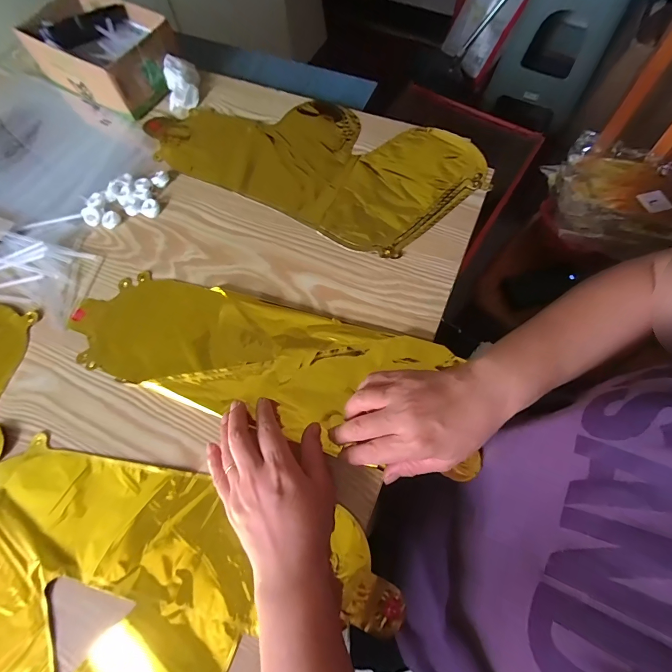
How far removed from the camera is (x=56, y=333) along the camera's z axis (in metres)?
0.383

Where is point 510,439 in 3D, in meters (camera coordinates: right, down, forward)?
(0.147, 0.088, 0.291)

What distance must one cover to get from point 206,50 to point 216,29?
86.6 cm

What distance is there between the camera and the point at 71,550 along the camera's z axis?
0.303m

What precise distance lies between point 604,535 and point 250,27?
5.503 ft

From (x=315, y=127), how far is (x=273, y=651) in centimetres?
56.9

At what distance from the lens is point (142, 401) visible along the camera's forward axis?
1.154 ft

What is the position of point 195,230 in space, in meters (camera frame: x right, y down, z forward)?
(-0.176, -0.132, 0.429)

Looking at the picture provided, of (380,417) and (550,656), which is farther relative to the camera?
(380,417)

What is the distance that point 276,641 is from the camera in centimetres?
22.6

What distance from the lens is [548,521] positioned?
21.4 cm

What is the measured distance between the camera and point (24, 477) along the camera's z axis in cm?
32.8

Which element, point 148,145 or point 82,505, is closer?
point 82,505

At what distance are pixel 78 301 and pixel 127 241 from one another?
0.300 ft

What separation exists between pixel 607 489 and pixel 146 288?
17.64 inches

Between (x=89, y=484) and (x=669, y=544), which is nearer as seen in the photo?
(x=669, y=544)

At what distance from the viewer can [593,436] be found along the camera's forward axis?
0.212m

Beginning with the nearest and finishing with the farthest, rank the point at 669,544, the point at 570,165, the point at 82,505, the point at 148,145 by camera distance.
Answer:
1. the point at 669,544
2. the point at 82,505
3. the point at 148,145
4. the point at 570,165

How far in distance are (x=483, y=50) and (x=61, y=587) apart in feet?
7.451

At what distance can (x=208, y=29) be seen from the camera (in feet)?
3.977

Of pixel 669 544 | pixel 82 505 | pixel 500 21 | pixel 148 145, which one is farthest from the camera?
pixel 500 21

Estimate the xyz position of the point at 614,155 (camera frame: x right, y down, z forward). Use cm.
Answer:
(62.0, -40.3, 76.6)

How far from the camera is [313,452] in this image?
306 mm
